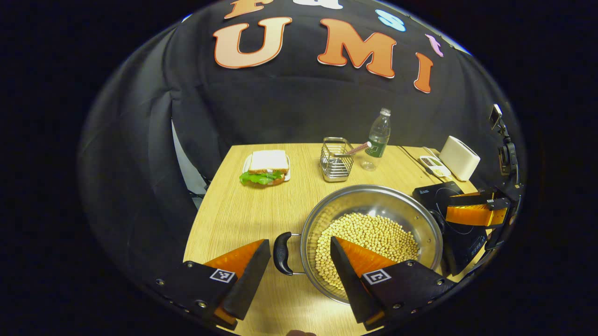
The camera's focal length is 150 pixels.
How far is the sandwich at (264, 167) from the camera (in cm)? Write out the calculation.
True size ≈ 10.4 cm
Opposite edges: (249, 167), (288, 167)
Size in pixels = 288 - 249 = 39 px
Distance from the camera = focal length · true size / size in pixels = 150 · 10.4 / 39 = 40.0 cm
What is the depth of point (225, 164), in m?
0.463
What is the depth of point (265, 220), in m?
0.302
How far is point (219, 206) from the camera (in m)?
0.319
